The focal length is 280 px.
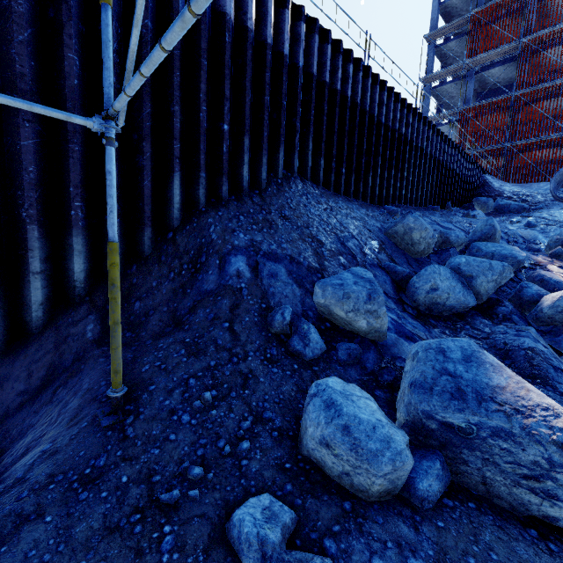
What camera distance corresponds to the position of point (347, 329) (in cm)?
423

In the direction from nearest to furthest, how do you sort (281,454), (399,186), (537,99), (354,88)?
(281,454), (354,88), (399,186), (537,99)

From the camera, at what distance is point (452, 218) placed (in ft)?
37.5

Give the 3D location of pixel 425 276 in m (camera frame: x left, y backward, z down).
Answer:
(-2.73, -5.34, -0.09)

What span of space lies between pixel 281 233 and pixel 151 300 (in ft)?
8.67

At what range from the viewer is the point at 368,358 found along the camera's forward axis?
12.2 ft

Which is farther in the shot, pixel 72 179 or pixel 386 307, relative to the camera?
pixel 386 307

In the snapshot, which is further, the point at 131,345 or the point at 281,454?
the point at 131,345

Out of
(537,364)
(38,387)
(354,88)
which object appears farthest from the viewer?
(354,88)

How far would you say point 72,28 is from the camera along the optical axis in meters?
3.87

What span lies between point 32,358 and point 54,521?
258 centimetres

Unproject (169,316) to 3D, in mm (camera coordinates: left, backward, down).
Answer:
(1698, -4262, 526)

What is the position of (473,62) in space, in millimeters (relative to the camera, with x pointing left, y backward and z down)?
(-17508, -25641, -19992)

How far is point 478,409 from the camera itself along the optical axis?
202 cm

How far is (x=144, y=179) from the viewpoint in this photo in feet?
15.4

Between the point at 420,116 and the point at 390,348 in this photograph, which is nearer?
the point at 390,348

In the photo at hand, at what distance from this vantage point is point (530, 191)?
17.3 m

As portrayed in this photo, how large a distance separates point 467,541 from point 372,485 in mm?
632

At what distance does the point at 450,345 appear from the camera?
2.56 metres

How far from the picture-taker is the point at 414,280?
5.49 meters

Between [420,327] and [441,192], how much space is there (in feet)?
37.8

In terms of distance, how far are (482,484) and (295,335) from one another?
89.2 inches

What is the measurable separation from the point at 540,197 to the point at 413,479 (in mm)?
20938
